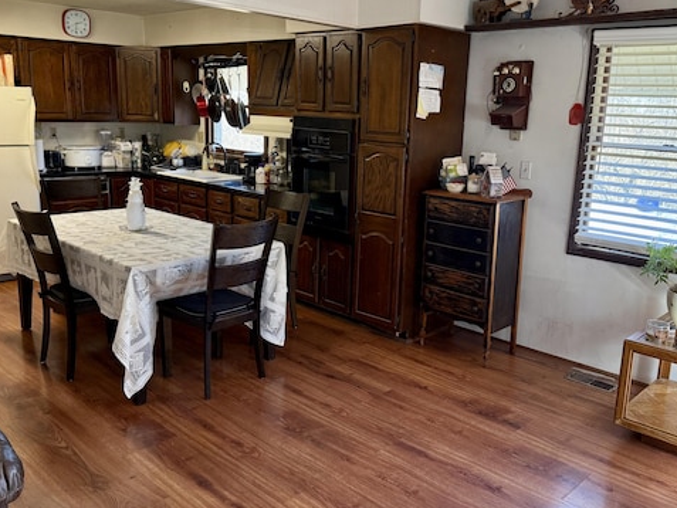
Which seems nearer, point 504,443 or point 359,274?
point 504,443

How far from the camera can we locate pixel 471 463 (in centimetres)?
283

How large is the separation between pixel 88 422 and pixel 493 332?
2557mm

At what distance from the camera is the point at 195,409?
327cm

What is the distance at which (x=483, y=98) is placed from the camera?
4.21 meters

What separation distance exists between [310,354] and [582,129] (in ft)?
7.25

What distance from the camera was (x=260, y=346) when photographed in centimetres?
355

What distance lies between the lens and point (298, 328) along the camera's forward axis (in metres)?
4.47

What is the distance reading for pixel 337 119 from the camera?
4.36 metres

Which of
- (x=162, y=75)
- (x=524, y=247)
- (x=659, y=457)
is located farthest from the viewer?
(x=162, y=75)

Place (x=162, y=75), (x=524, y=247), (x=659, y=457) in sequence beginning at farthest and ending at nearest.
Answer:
(x=162, y=75)
(x=524, y=247)
(x=659, y=457)

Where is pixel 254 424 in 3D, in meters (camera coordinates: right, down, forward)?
(-0.41, 0.84, 3.12)

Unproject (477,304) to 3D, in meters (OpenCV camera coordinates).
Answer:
(0.88, 0.32, 3.91)

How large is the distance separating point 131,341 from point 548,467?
2.07m

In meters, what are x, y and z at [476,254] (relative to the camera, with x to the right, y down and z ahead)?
(0.86, 0.00, 3.85)

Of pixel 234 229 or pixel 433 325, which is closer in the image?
pixel 234 229

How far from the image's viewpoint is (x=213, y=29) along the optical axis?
18.3ft

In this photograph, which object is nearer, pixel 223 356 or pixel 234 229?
pixel 234 229

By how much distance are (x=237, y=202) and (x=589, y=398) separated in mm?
3066

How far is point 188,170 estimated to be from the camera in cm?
609

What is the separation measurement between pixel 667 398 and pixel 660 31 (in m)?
1.96

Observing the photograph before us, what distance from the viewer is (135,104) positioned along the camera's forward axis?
630cm

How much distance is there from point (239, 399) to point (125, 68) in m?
4.21
